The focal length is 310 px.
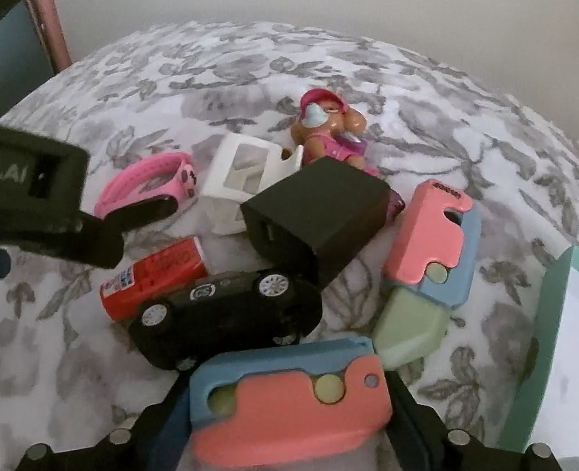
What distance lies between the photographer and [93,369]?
11.5cm

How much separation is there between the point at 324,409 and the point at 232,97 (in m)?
0.237

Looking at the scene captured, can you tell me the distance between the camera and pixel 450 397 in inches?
4.14

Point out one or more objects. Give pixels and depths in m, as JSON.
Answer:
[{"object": "pink-and-blue flat toy", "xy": [290, 404], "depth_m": 0.088}, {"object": "black toy car", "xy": [224, 317], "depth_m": 0.102}]

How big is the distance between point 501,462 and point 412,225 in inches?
4.16

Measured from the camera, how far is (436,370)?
113mm

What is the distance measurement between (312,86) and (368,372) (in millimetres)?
225

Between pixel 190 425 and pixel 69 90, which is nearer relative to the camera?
pixel 190 425

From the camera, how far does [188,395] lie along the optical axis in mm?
91

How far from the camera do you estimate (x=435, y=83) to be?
0.930ft

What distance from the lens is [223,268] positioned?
0.147 meters

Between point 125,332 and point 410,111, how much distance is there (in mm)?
242

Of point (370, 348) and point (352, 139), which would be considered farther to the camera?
point (352, 139)

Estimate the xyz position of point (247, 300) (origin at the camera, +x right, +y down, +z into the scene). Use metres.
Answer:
(-0.014, 0.022, 0.103)

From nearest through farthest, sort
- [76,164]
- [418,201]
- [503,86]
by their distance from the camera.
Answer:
[76,164] < [418,201] < [503,86]

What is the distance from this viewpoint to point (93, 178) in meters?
0.202

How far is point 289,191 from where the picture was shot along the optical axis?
4.94 inches

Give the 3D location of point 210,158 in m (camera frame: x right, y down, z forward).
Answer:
(-0.052, -0.053, 0.201)
